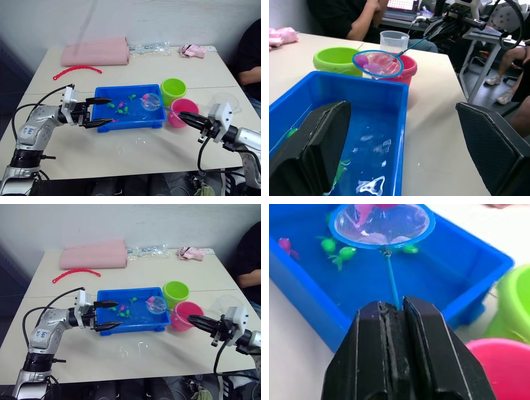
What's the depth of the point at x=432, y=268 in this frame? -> 35.2 centimeters
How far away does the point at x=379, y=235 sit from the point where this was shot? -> 18.8 centimeters
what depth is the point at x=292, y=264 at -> 24.2 centimeters
